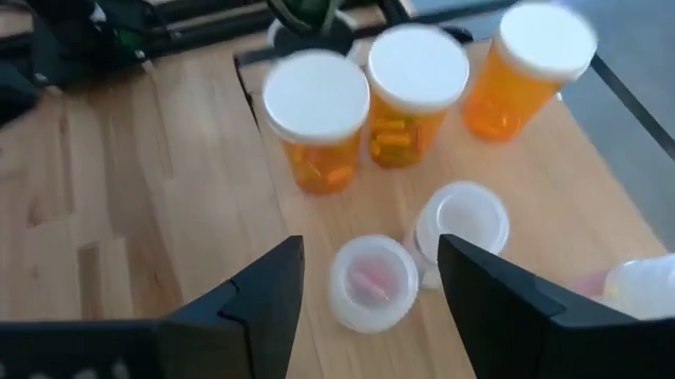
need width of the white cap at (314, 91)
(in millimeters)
About 44 mm, judging by the image.
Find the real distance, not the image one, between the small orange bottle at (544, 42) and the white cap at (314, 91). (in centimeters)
About 11 cm, straight-line.
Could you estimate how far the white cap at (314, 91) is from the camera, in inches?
Roughly 6 in.
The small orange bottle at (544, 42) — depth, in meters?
0.16 m, roughly.
